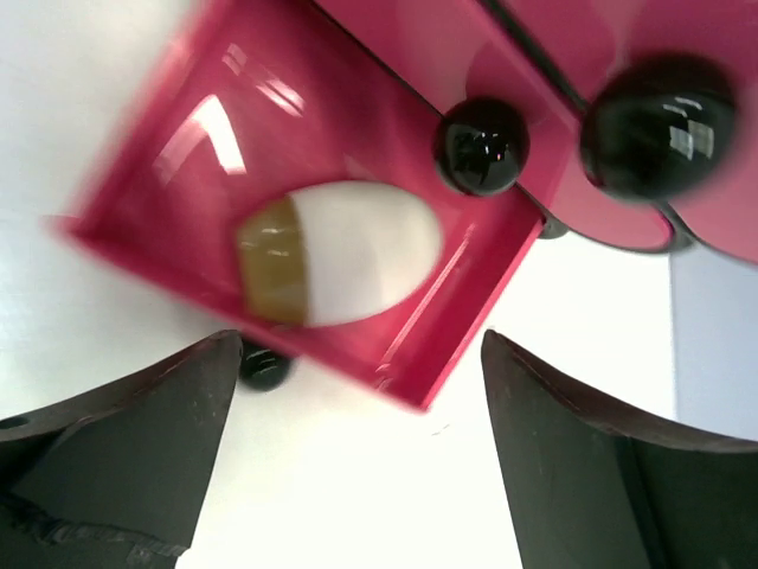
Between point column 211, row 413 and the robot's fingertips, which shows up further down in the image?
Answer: Point column 211, row 413 is further down in the image.
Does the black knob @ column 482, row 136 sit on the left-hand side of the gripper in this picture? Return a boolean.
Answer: False
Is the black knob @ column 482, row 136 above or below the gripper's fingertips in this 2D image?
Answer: The black knob @ column 482, row 136 appears above the gripper's fingertips in the 2D image.
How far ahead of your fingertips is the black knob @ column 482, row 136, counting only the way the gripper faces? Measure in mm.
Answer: It's 43 mm.
